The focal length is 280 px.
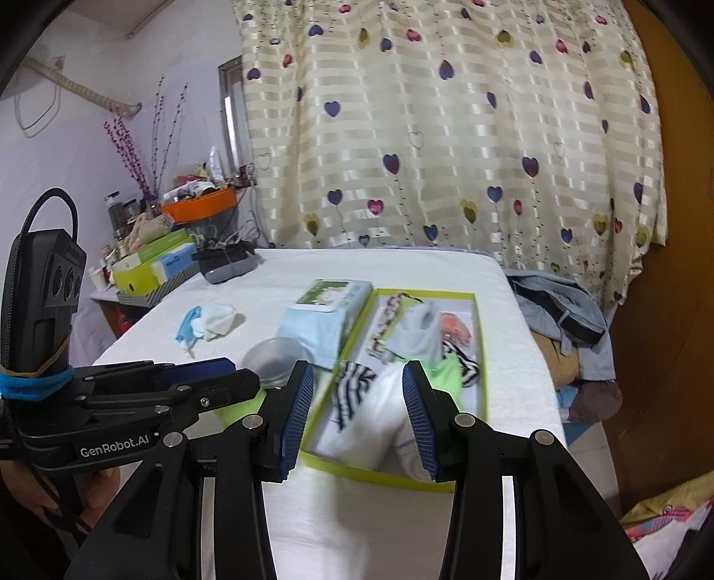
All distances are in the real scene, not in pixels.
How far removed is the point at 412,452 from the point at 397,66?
0.798m

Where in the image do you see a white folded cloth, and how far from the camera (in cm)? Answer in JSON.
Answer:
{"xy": [379, 410], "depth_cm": 22.0}

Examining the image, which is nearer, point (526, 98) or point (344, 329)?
point (344, 329)

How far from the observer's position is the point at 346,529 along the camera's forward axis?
0.159m

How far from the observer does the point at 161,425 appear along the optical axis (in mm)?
79

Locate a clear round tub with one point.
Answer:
(277, 359)

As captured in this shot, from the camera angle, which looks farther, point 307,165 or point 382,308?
point 307,165

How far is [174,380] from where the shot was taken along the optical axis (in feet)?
0.476

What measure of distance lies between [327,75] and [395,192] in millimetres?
420

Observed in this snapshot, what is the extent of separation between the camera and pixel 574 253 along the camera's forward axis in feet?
2.160

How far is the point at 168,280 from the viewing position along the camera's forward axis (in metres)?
0.622

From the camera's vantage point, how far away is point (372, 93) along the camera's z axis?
0.622 metres

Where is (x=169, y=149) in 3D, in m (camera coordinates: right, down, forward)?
(-0.778, -0.627, 0.830)

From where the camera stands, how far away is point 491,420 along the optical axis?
0.751 feet

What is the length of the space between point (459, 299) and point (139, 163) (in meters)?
1.330

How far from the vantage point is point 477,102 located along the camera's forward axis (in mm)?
531

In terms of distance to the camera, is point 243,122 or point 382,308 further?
point 243,122

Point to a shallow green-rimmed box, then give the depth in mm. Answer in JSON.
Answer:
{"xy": [479, 338], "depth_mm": 308}

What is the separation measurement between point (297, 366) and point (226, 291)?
0.516m

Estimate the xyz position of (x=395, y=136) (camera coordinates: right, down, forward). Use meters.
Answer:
(0.110, -0.447, 0.657)
